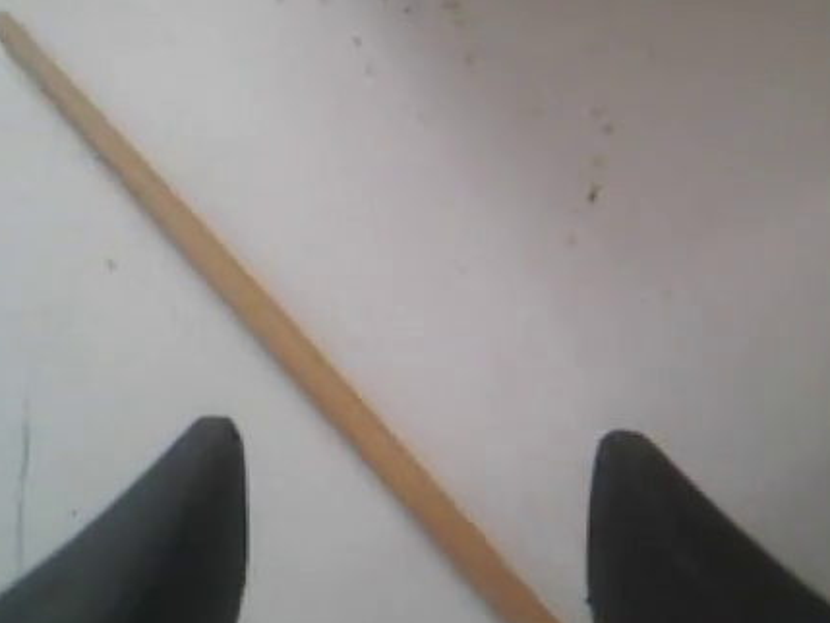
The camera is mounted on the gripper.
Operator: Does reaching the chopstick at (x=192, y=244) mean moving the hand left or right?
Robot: left
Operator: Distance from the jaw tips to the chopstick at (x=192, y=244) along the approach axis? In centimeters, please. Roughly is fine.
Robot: 9 cm
